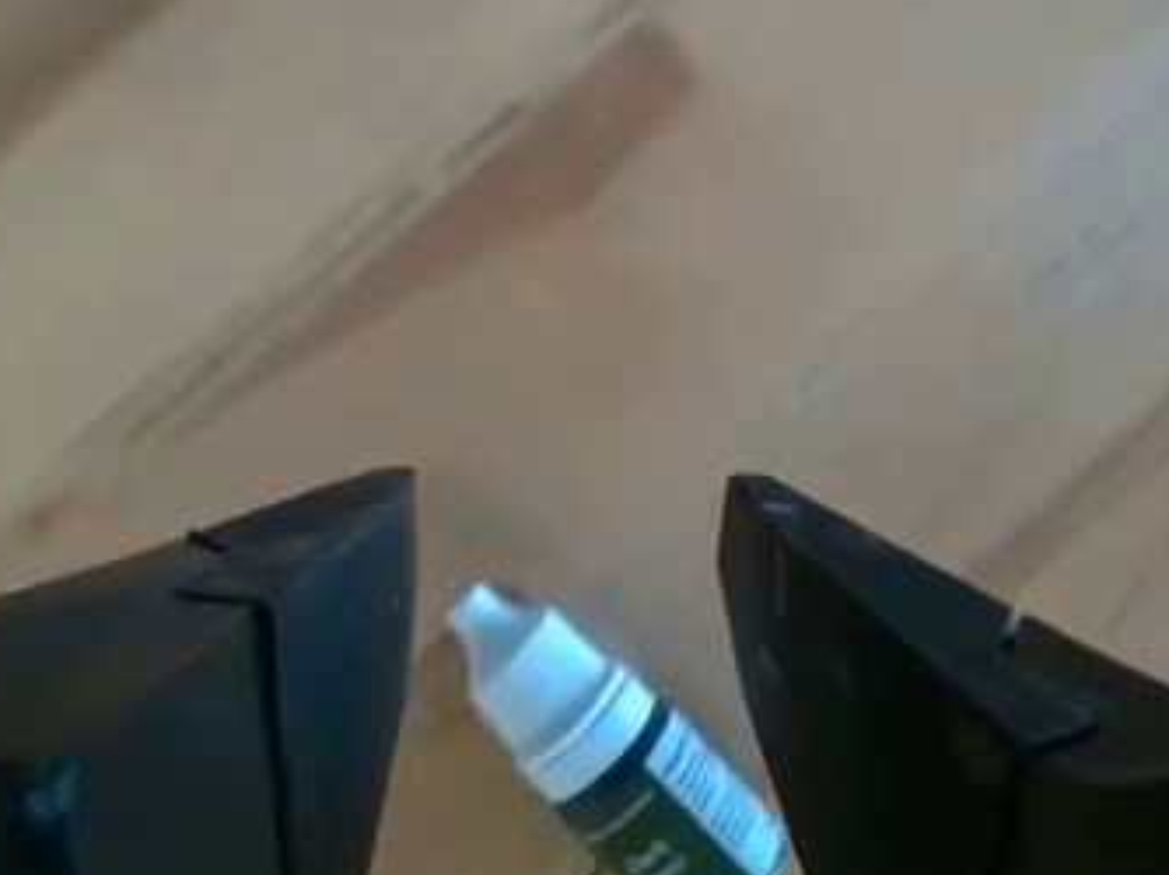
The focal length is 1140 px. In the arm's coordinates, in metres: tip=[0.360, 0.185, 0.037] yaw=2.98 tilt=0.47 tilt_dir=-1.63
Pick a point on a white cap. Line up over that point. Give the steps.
White cap: at (551, 687)
Spot straight below the gripper: (573, 494)
Offset right in the picture ≈ -0.004 m
Offset up in the picture ≈ -0.022 m
Picture right, in the arm's axes = (cos(yaw), sin(yaw)) = (cos(2.98), sin(2.98)) = (-0.987, 0.161)
Picture up, in the arm's axes = (-sin(yaw), cos(yaw)) = (-0.161, -0.987)
Move = offset right × picture right + offset up × picture up = -0.004 × (-0.987, 0.161) + (-0.022) × (-0.161, -0.987) = (0.007, 0.021) m
Target = tip + move = (0.360, 0.185) + (0.007, 0.021) = (0.367, 0.206) m
Distance to move = √(0.007² + 0.021²) = 0.022 m
Lined up before the move (within 0.02 m)? 0.022 ≥ 0.02, so no
